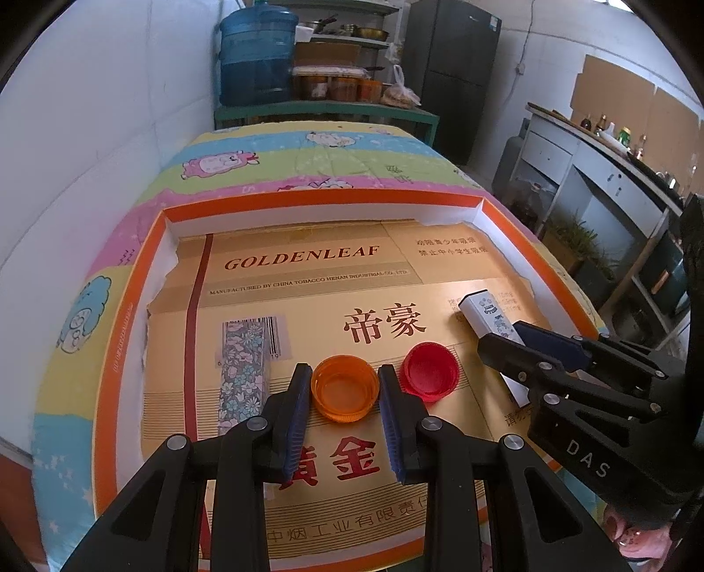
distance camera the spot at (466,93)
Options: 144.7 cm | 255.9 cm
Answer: 144.7 cm
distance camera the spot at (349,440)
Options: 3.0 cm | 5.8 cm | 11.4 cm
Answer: 11.4 cm
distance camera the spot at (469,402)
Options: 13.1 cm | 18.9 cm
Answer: 13.1 cm
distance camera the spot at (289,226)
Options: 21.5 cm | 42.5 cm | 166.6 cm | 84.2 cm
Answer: 21.5 cm
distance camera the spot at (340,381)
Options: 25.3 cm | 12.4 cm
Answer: 12.4 cm
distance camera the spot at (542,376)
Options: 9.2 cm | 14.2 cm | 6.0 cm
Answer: 9.2 cm
